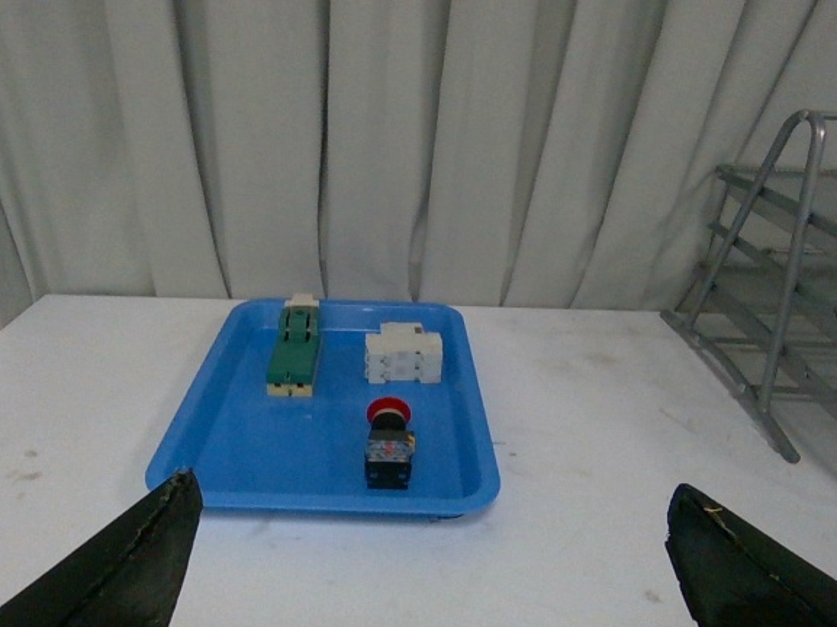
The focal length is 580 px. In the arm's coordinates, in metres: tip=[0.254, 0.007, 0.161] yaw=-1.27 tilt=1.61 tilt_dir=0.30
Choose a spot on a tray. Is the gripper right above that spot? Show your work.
Tray: pixel (242, 466)
Spot straight below the gripper: below the picture
Offset right in the picture: about -0.110 m
Offset up in the picture: about 0.298 m
Picture right, in the arm's axes = (cos(yaw), sin(yaw)) = (cos(-1.27), sin(-1.27)) = (0.296, -0.955)
Picture up, in the arm's axes = (-sin(yaw), cos(yaw)) = (0.955, 0.296)
Move = offset right * picture right + offset up * picture up = -0.110 * (0.296, -0.955) + 0.298 * (0.955, 0.296) = (0.252, 0.193) m
Target = tip + move = (0.254, 0.007) + (0.252, 0.193) = (0.506, 0.200) m
Length of the move = sqrt(0.252^2 + 0.193^2) = 0.317 m
Lined up (within 0.02 m)? 0.317 >= 0.02, so no
